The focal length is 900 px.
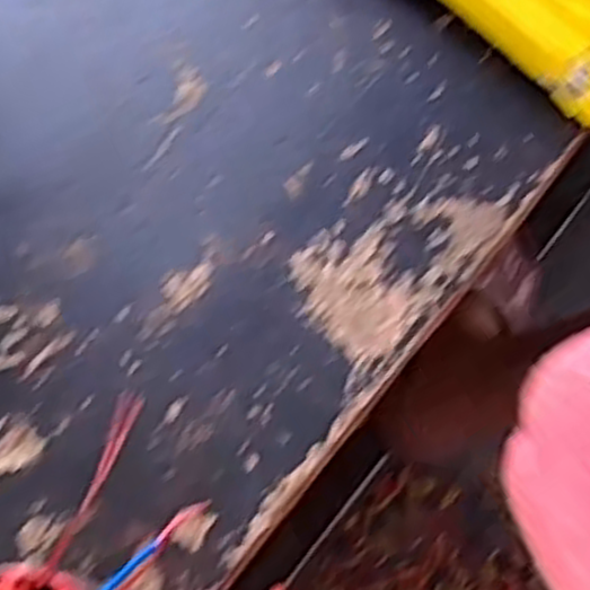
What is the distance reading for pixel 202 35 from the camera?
44.6cm

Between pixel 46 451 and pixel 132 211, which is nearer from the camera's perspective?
pixel 46 451

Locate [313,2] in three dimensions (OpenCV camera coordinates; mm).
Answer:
(9, -149, 452)

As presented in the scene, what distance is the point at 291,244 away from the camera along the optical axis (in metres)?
0.400

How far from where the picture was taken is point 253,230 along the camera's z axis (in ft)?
1.321

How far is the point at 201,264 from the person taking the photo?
0.398 m

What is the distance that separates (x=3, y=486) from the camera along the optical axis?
0.366 metres

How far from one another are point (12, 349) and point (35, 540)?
0.081 metres

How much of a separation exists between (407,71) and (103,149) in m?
0.151

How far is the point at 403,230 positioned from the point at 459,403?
369mm

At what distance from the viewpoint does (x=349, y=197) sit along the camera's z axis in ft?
1.344

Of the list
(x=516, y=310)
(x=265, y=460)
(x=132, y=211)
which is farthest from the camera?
(x=516, y=310)

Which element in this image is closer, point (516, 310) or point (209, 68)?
point (209, 68)

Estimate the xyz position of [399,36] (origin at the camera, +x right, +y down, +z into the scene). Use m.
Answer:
(0.052, -0.129, 0.439)

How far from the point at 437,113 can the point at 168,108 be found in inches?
5.05

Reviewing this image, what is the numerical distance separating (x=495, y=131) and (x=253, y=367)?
0.161 metres

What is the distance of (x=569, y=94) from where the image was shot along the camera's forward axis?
412 millimetres

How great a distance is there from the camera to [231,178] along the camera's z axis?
1.357ft

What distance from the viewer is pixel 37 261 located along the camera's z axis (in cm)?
40.5

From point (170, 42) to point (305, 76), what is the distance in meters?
0.070

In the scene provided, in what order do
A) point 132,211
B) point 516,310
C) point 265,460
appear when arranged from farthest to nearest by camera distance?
point 516,310
point 132,211
point 265,460

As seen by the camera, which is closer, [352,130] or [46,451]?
[46,451]

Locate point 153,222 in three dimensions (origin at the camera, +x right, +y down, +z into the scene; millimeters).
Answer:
(-63, -33, 408)
